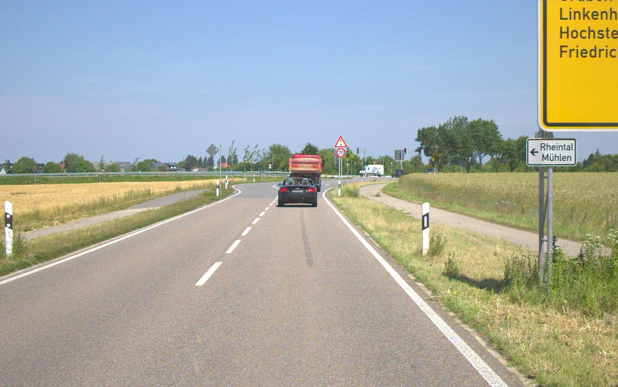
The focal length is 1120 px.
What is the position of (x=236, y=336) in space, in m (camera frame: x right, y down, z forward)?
(-0.68, 1.33, 10.52)

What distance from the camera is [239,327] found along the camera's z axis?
11.3 m

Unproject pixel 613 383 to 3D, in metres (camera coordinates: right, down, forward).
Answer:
(2.15, 1.33, 7.91)

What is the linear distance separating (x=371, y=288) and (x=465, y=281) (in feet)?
4.50

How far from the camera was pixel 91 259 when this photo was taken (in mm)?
20132

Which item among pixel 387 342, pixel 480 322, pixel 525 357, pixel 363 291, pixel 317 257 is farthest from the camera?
pixel 317 257

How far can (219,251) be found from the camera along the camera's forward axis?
71.6ft

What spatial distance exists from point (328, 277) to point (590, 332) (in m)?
6.07

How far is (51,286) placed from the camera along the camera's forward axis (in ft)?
50.1

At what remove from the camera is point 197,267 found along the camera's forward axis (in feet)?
60.1

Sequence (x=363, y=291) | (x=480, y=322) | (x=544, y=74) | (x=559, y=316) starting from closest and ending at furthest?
(x=480, y=322) → (x=559, y=316) → (x=544, y=74) → (x=363, y=291)

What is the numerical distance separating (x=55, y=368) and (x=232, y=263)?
397 inches

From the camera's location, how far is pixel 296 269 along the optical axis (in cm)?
1773

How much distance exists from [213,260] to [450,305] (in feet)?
24.4

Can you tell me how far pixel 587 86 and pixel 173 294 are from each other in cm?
571

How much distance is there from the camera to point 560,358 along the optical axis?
8957 millimetres

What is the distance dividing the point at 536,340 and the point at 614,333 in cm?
133

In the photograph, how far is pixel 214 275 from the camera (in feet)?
55.2

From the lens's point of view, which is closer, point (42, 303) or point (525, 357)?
point (525, 357)

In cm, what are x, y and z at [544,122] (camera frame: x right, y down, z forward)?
(276, -83, 1314)

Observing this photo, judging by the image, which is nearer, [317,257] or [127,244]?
[317,257]

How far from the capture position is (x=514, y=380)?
8439 mm

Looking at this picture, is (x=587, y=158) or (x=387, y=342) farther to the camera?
(x=587, y=158)
